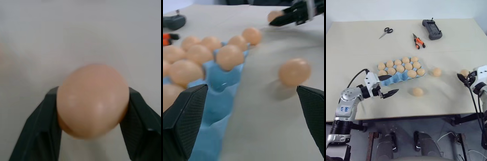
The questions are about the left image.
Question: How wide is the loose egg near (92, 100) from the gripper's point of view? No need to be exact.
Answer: 4 centimetres

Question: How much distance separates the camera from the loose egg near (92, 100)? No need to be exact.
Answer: 6 centimetres

